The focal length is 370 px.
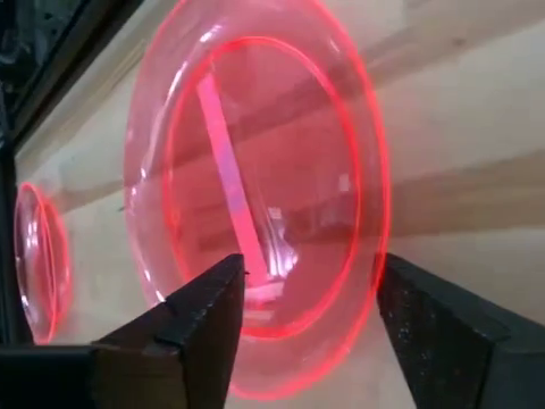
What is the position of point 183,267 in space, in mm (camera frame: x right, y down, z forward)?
(-43, 30, 178)

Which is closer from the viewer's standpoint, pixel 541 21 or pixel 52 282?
pixel 541 21

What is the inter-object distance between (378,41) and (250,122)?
55 mm

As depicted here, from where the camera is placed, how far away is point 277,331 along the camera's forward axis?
132 millimetres

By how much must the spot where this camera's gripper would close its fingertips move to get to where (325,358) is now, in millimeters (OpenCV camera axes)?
(3, 30, 9)

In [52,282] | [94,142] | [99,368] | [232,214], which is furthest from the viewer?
[52,282]

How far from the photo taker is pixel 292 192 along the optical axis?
0.12 m

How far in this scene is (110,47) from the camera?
232 millimetres

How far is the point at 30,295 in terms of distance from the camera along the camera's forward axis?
1.351 feet

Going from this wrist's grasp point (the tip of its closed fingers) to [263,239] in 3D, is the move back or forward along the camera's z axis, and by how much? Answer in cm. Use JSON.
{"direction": "forward", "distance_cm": 2.7}

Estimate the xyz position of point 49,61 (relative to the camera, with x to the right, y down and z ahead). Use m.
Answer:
(-0.178, -0.114, 0.298)

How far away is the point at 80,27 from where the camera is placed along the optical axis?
250 mm

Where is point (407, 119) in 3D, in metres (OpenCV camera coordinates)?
(0.035, -0.022, 0.094)

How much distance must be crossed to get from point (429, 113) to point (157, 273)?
0.514 ft

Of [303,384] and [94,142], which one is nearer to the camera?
[303,384]

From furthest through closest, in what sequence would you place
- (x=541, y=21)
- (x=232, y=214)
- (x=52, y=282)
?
(x=52, y=282), (x=232, y=214), (x=541, y=21)

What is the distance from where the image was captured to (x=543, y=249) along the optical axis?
0.08m

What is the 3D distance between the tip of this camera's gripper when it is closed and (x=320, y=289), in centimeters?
1.2

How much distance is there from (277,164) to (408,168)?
0.05m

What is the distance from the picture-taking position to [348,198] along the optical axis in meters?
0.11

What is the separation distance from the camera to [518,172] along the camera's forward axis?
8.0 cm

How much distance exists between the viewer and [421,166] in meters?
0.09

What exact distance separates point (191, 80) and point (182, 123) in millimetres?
20

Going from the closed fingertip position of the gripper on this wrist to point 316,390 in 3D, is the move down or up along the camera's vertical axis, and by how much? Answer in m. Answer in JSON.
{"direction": "down", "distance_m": 0.043}

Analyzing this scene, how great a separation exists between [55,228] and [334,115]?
312 millimetres

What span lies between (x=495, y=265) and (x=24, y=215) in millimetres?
464

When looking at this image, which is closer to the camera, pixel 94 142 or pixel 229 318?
pixel 229 318
